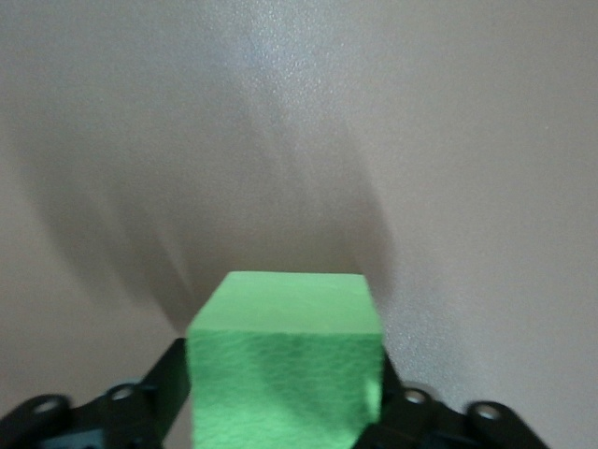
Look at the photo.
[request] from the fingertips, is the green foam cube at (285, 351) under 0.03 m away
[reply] no
